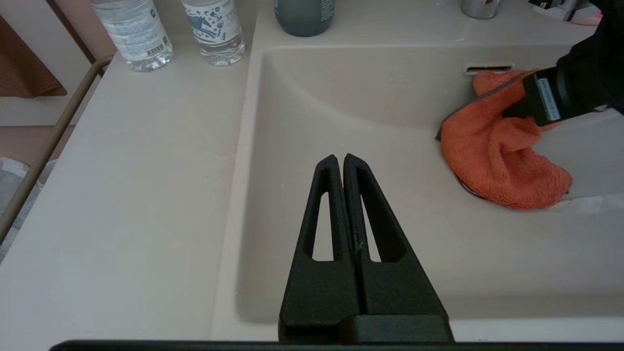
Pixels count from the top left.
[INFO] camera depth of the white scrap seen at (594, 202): 39 centimetres
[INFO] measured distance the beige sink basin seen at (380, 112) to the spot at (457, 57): 12 centimetres
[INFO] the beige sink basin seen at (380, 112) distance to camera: 45 centimetres
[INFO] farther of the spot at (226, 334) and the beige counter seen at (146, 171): the beige counter seen at (146, 171)
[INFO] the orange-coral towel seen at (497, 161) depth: 38 centimetres
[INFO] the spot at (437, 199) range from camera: 41 centimetres
